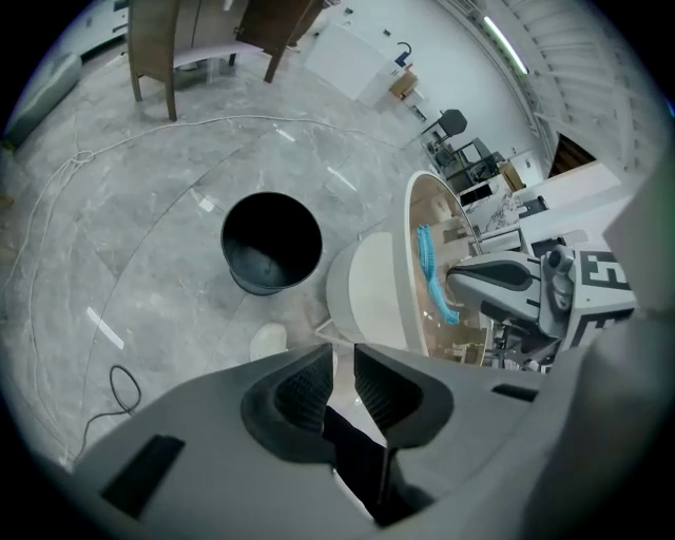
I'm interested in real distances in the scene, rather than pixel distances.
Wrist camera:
distance from the point at (357, 327) to the point at (289, 312)? No need to be exact.
Answer:
24 centimetres
Looking at this photo, what's the depth of the point at (374, 293)? No need to be exact.
Answer:
48 centimetres
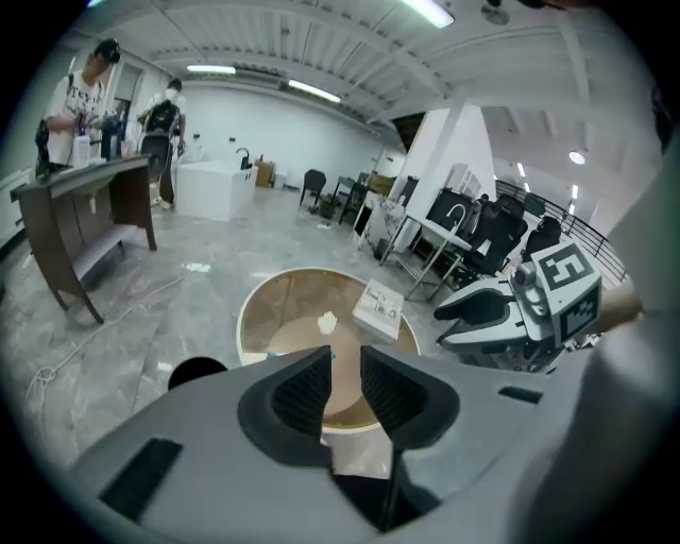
distance from the point at (271, 218) to the point at (454, 143)? No need to be exact.
Answer:
266 centimetres
Looking at this photo, what's the depth of the point at (448, 288)? No need to be exact.
Answer:
163 centimetres
